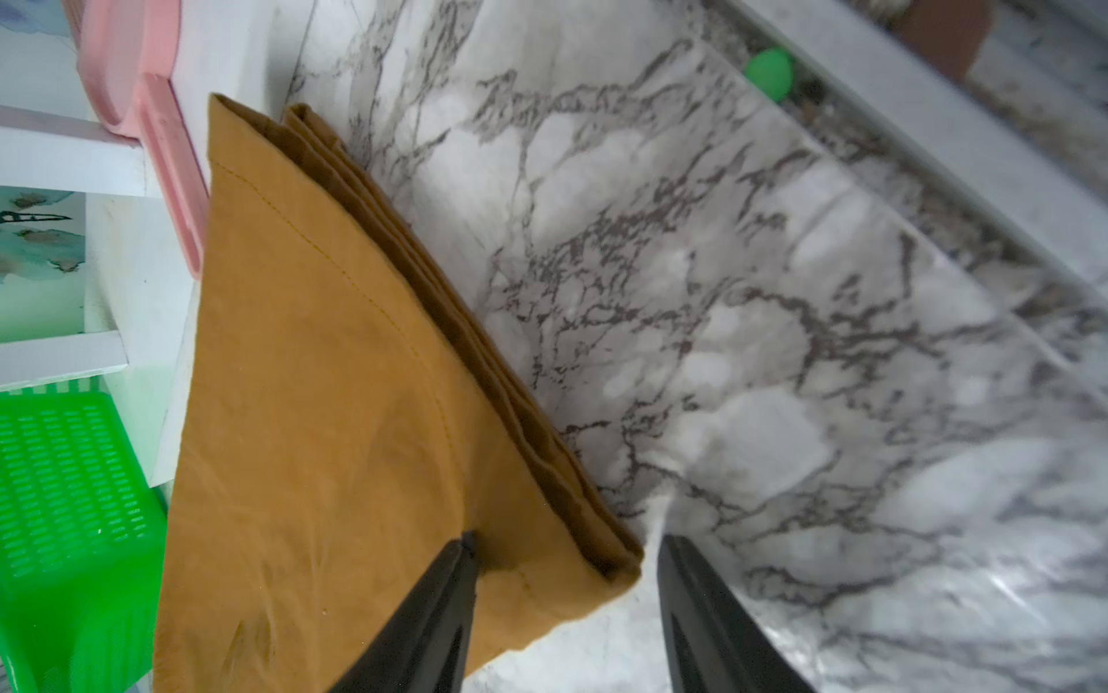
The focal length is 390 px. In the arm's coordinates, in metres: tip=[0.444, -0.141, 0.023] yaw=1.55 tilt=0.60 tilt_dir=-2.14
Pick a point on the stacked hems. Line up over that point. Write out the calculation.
Stacked hems: pixel (599, 541)
Where the gripper would land: (598, 538)
Offset right in the image ≈ 0.005 m
Offset up in the image ≈ 0.007 m
Image right, in the arm's axes = (cos(yaw), sin(yaw)) = (cos(1.55), sin(1.55)) = (0.021, 1.000)
Image up, in the arm's axes = (-sin(yaw), cos(yaw)) = (-1.000, 0.021)
Move = offset right · image right + offset up · image up = 0.005 · (0.021, 1.000) + 0.007 · (-1.000, 0.021) = (-0.007, 0.005) m
Target = tip + move = (0.444, -0.141) + (-0.007, 0.005) = (0.437, -0.136) m
Distance to move = √((-0.007)² + 0.005²) = 0.009 m
Already lined up (within 0.02 m)? 0.009 < 0.02, so yes
